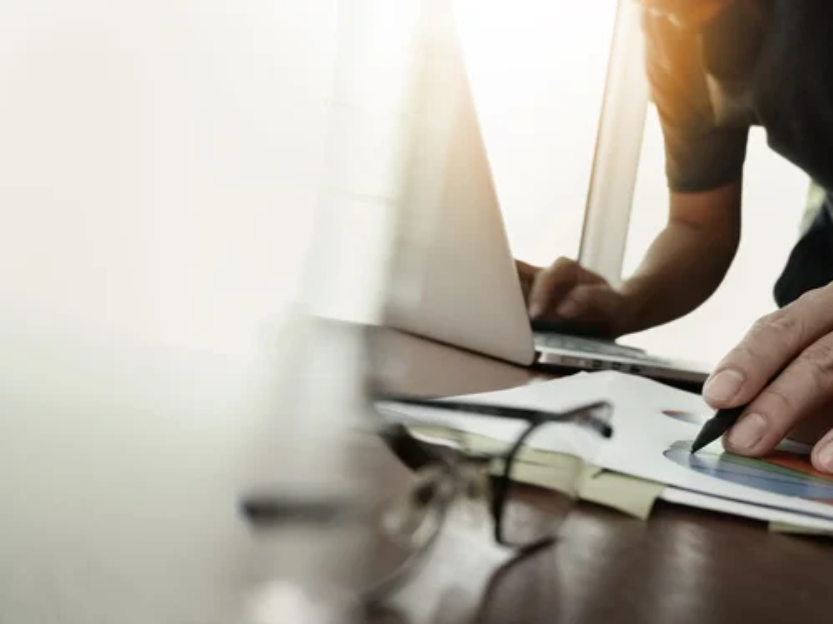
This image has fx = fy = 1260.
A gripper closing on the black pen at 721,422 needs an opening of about 1.0 cm.
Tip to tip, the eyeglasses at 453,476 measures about 13.2 cm.
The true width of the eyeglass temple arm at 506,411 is 0.5 cm.
